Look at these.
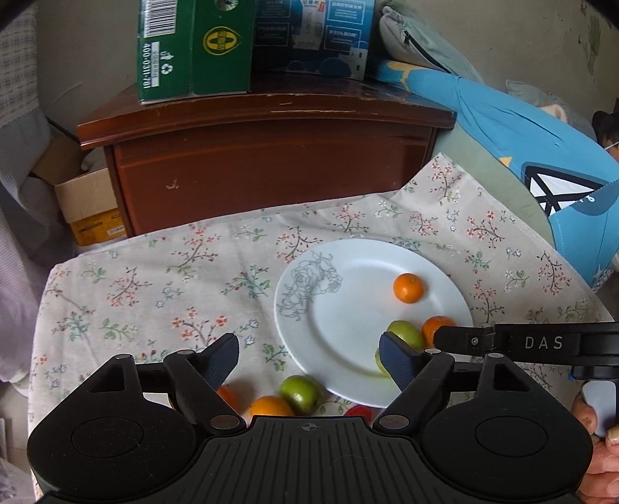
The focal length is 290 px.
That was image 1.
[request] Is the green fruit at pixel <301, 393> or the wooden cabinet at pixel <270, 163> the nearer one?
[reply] The green fruit
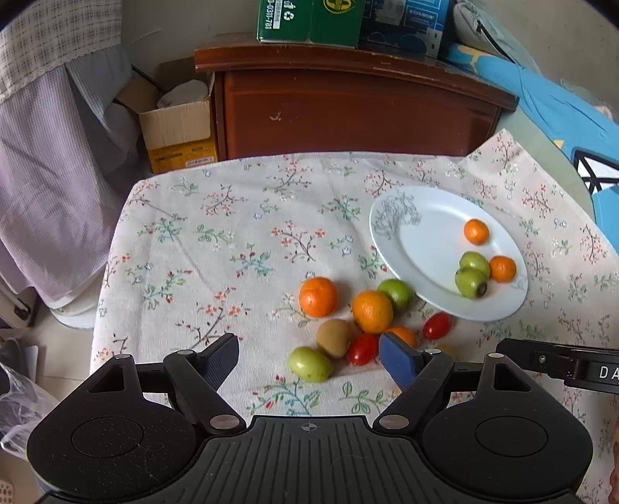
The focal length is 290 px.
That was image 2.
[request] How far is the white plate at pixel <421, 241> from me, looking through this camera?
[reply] 306 millimeters
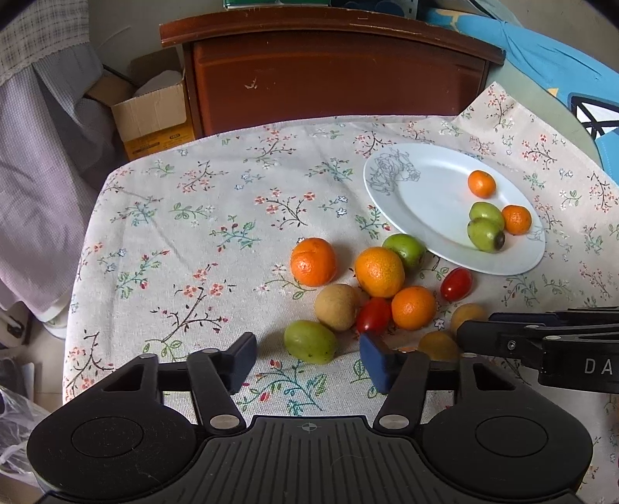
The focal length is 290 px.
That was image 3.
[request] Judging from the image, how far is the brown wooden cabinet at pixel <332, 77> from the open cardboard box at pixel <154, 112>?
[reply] 282 millimeters
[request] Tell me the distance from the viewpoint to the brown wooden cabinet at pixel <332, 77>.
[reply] 307 millimeters
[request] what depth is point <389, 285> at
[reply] 177 millimeters
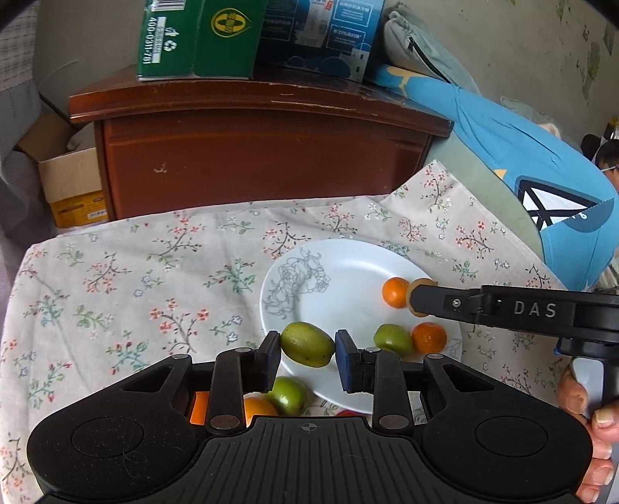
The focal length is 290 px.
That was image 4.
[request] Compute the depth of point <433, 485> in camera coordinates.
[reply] 39 millimeters
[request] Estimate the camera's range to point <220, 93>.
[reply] 230 millimeters
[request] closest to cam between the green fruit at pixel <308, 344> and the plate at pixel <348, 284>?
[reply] The green fruit
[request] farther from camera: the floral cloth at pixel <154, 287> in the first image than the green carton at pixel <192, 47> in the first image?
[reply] Yes
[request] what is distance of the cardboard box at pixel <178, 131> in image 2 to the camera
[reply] 416 millimeters
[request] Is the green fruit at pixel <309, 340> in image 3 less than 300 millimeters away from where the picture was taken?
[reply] Yes
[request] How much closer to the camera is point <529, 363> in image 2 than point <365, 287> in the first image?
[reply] 166 millimeters
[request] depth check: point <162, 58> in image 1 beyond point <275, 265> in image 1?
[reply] No
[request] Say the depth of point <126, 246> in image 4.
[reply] 275 millimeters
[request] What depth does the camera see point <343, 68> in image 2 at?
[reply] 281 millimeters
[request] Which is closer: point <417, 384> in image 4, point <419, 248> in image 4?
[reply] Point <417, 384> in image 4
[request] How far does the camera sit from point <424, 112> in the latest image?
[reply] 338 millimeters
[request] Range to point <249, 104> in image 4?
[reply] 251 millimeters
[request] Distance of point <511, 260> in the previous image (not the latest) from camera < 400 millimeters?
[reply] Yes
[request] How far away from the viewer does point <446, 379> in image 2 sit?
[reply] 79 millimeters
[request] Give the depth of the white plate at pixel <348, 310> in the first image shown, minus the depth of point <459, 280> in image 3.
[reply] 95 millimeters
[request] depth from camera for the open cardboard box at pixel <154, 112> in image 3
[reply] 365 millimeters
